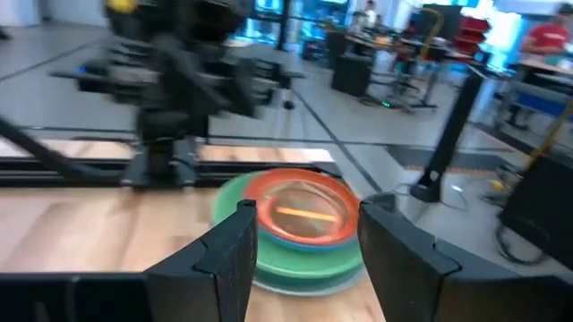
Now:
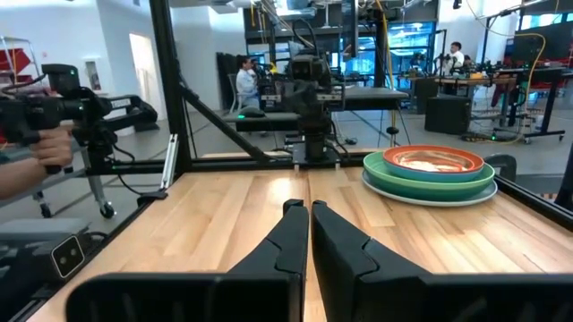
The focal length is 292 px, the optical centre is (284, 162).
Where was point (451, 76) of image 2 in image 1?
[361, 35]
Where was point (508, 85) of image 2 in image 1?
[406, 55]
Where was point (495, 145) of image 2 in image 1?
[386, 111]
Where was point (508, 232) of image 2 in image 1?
out of view
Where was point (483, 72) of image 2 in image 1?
[389, 39]
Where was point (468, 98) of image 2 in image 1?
[371, 62]
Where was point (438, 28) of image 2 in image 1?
out of view
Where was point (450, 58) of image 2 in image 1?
[364, 15]
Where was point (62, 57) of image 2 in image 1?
out of view
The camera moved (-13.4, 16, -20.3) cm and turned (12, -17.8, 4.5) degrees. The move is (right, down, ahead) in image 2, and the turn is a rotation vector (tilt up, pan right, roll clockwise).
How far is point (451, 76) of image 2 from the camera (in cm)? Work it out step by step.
In image 1: (361, 35)
Lens distortion: small
Without the rotation = (361, 35) rotated by (-12, 17.8, -4.5) degrees = (451, 82)
Disparity in y = 82 − 76 = 6 px, too small to triangulate
Depth by eye ≈ 477.3 cm
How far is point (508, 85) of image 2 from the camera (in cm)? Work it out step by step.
In image 1: (406, 55)
Lens distortion: small
Without the rotation = (406, 55) rotated by (-12, 17.8, -4.5) degrees = (512, 93)
Disparity in y = 93 − 85 = 8 px, too small to triangulate
Depth by eye ≈ 411.2 cm
